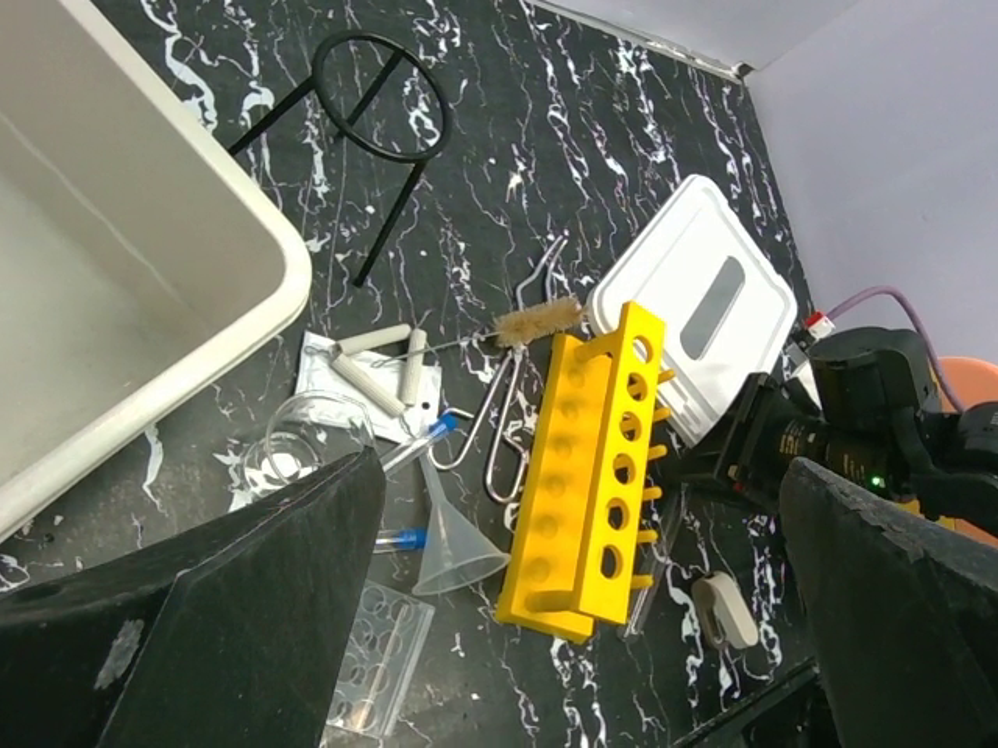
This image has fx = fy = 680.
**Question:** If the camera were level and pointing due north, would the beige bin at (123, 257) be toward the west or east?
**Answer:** west

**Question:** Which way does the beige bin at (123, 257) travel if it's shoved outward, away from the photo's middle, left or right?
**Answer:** left

